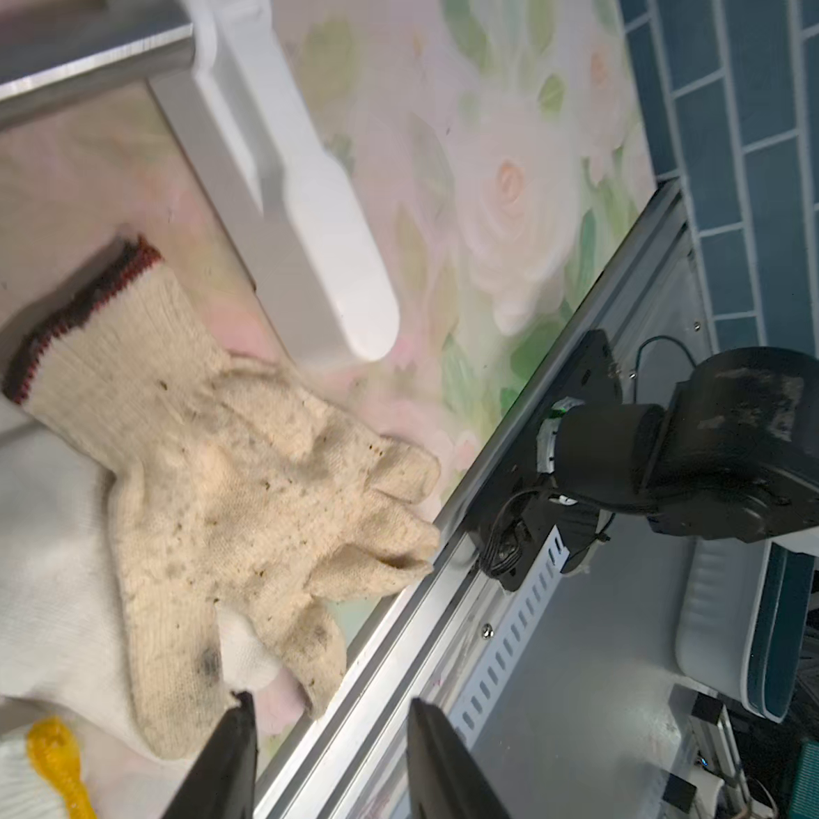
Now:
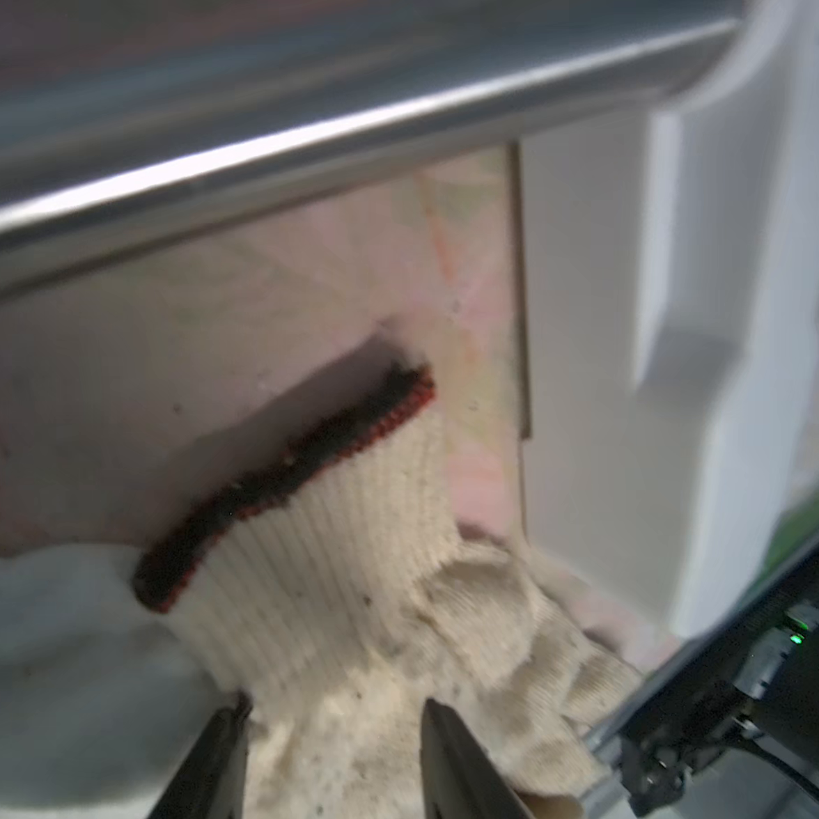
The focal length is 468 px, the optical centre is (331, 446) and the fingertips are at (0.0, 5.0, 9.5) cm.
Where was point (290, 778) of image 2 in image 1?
[150, 503]
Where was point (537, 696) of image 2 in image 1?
[332, 457]
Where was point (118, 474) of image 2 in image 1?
out of view
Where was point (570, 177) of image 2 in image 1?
[192, 124]
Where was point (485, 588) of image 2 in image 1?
[253, 379]
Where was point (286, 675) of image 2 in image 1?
[122, 428]
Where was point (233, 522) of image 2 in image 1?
[51, 338]
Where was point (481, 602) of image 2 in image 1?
[251, 385]
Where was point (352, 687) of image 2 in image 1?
[177, 443]
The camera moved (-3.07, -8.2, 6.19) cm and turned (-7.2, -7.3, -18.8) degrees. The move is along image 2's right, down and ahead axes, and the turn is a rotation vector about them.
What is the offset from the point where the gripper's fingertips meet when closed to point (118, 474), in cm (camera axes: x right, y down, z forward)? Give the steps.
Same point in image 1: out of view, so can't triangulate
Depth ~ 7.8 cm
Right of the camera = (x - centre x) * depth / focal length = (118 - 331) * 7.8 / 468 = -3.5 cm
Down from the camera = (y - centre y) * depth / focal length = (474 - 446) * 7.8 / 468 = 0.5 cm
From the fingertips = (right, down, depth) - fingertips = (-3.5, 0.5, 7.8) - (0.0, 5.0, 9.5) = (-3.5, -4.5, -1.7) cm
Between the fingers? no
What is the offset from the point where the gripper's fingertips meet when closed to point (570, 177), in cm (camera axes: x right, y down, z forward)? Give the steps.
Same point in image 1: (192, 124)
Lens distortion: small
Corrected for the turn = (192, 124) rotated by (7.2, 7.3, 18.8) degrees = (372, 14)
Shift in x = 372 - 570 = -198 px
Pixels from centre = 372 - 331 = 41 px
Depth = (focal length * move right - pixels from centre * move ahead) / shift = (468 * (-3.07) - 41 * 6.19) / (-198) = (-1436.76 - 253.79) / (-198) = -1690.55 / (-198) = 8.5 cm
Right of the camera ~ 4.4 cm
Down from the camera ~ -4.6 cm
From the fingertips = (right, down, depth) - fingertips = (4.4, -4.6, 8.5) - (0.0, 5.0, 9.5) = (4.4, -9.6, -1.0) cm
Between the fingers? no
